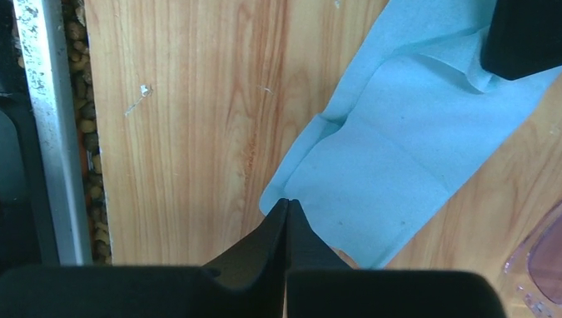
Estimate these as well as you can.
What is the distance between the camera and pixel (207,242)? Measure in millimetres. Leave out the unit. 167
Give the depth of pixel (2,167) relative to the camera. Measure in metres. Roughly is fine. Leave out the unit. 0.14
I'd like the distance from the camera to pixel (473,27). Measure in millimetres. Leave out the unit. 120
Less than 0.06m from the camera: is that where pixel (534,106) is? No.
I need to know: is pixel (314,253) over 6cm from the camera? Yes.
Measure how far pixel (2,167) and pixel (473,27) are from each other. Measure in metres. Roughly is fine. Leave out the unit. 0.18
